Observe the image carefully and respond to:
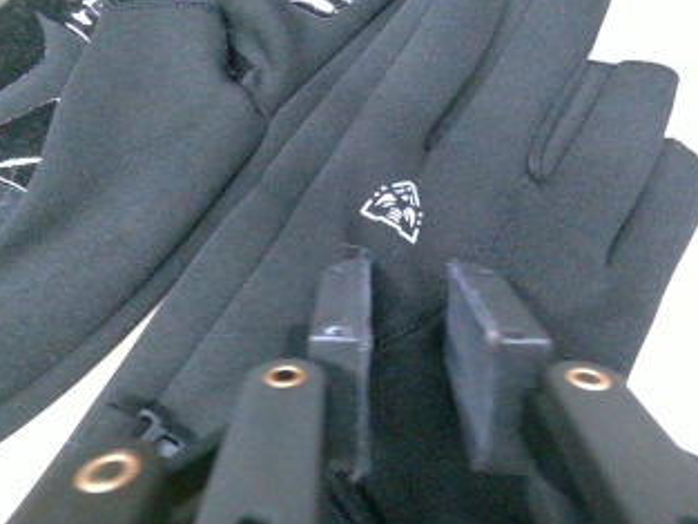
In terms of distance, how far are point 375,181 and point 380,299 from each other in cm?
2.3

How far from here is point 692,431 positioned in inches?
4.20

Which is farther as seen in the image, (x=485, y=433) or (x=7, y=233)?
(x=7, y=233)

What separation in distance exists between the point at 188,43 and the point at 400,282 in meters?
0.068

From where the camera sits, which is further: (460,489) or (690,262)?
(690,262)

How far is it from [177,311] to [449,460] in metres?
0.056

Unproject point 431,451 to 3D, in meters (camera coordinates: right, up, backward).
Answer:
(0.014, -0.032, -0.082)

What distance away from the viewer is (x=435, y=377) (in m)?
0.086

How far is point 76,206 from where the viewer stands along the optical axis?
94 millimetres

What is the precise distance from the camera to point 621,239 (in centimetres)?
9.3

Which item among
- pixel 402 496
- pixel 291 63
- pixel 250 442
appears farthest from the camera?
pixel 291 63

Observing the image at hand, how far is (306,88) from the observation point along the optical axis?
0.351 feet

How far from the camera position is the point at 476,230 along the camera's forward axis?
0.093m

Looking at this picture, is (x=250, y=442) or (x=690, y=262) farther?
(x=690, y=262)

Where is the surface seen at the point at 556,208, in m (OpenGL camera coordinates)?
(0.041, 0.010, -0.094)

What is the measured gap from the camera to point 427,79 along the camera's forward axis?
101mm

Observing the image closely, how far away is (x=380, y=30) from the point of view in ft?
0.383

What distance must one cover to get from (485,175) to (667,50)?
91 millimetres

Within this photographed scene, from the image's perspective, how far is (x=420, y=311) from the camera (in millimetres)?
89

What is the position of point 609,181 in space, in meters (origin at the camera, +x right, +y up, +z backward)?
(0.052, 0.016, -0.094)

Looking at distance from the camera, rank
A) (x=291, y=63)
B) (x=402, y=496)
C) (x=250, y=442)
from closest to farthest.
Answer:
(x=250, y=442) < (x=402, y=496) < (x=291, y=63)

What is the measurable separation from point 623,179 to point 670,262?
0.018 metres

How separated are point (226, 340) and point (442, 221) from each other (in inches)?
1.83
